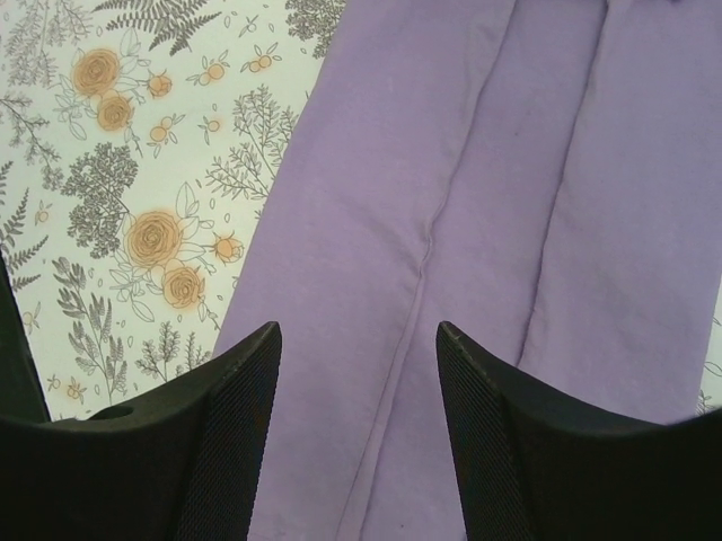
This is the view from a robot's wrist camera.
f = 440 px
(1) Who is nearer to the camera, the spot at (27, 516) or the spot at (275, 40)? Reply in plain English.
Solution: the spot at (27, 516)
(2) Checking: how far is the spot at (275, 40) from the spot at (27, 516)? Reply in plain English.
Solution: 13.1 in or so.
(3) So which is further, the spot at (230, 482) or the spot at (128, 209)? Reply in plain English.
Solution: The spot at (128, 209), by depth.
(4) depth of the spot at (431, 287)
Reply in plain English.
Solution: It's 10.3 in away.
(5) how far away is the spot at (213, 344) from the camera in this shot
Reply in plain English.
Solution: It's roughly 10.9 in from the lens.
